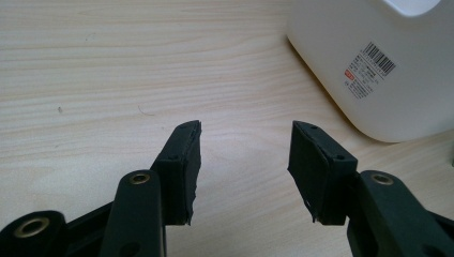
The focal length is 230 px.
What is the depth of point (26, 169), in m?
0.13
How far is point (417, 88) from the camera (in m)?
0.14
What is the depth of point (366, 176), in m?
0.07
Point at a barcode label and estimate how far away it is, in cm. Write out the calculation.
Pixel: (373, 51)
Opposite edges: (366, 46), (390, 71)
Apparent size = sqrt((390 - 366)^2 + (71 - 46)^2) = 35 px
Physical size: about 2.3 cm
Distance from the camera = focal length * physical size / apparent size = 230 * 2.3 / 35 = 15.1 cm
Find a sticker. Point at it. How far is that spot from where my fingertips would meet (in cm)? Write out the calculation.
Where the fingertips would meet: at (248, 141), depth: about 11.2 cm
Sticker: at (371, 66), depth: about 15.7 cm
Forward = object depth - fingertip depth = 15.7 - 11.2 = 4.5 cm
Right of the fingertips: about 8.8 cm
Down from the fingertips: about -4.8 cm
Total distance = sqrt(forward^2 + right^2 + down^2) = sqrt(4.5^2 + 8.8^2 + (-4.8)^2) = 11.0 cm
